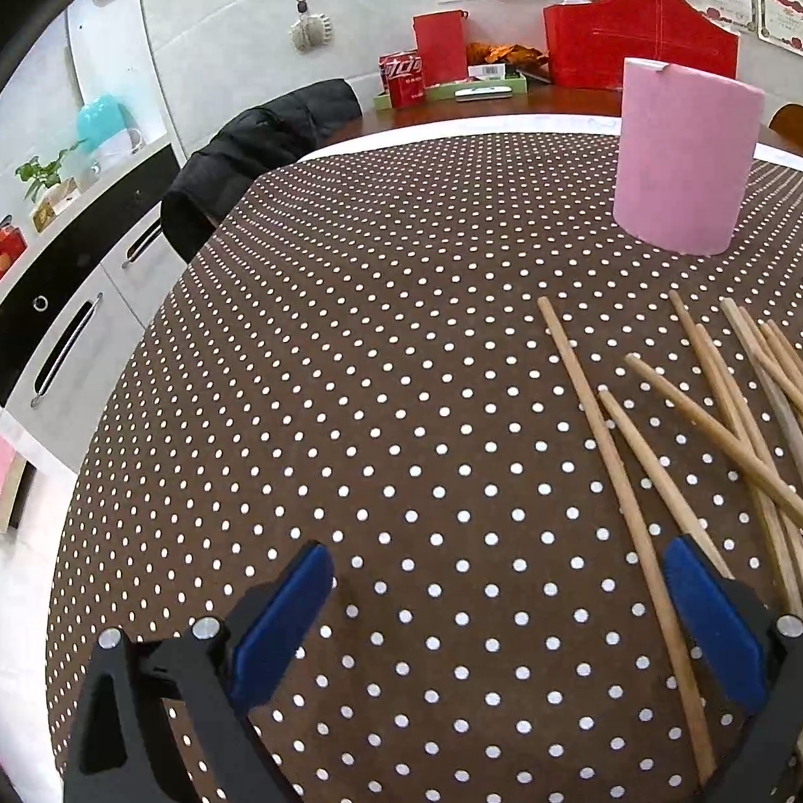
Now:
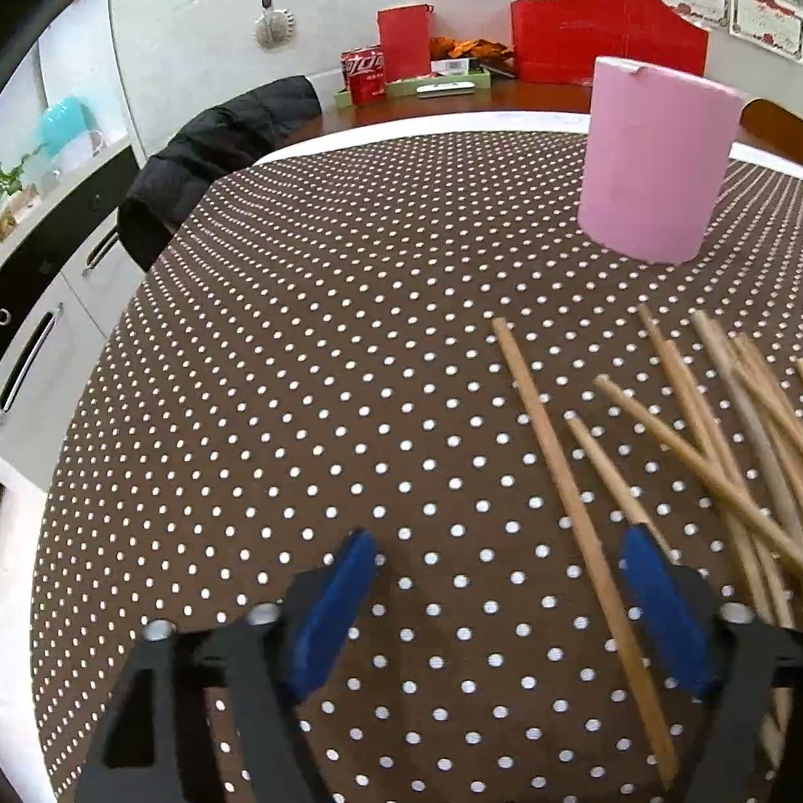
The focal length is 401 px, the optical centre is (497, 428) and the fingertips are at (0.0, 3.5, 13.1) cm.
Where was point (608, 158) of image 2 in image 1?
[639, 155]
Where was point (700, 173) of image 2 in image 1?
[726, 168]
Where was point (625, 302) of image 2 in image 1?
[657, 288]
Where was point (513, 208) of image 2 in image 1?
[551, 203]
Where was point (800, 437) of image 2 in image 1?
out of view
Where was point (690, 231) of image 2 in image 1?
[719, 224]
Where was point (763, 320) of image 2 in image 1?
[792, 310]
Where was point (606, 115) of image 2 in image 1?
[635, 113]
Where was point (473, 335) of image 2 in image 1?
[511, 316]
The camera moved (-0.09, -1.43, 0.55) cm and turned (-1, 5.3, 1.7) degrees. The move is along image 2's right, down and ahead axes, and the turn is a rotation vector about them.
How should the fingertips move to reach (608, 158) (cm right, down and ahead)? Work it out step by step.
In image 1: (639, 155)
Lens distortion: too large to triangulate
Depth by eye ≈ 15.9 cm
Right of the camera ≈ 5.5 cm
Down from the camera ≈ -13.3 cm
From the fingertips = (right, down, depth) - fingertips = (5.5, -13.3, 15.9) - (0.0, 3.5, 13.1) = (5.5, -16.8, 2.8) cm
Would closing now pinch that exact spot? no
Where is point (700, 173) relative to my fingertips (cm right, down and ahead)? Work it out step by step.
In image 1: (726, 168)
Lens distortion: too large to triangulate
Depth by eye ≈ 14.3 cm
Right of the camera ≈ 9.6 cm
Down from the camera ≈ -12.1 cm
From the fingertips = (right, down, depth) - fingertips = (9.6, -12.1, 14.3) - (0.0, 3.5, 13.1) = (9.6, -15.6, 1.2) cm
Would closing now pinch that exact spot? no
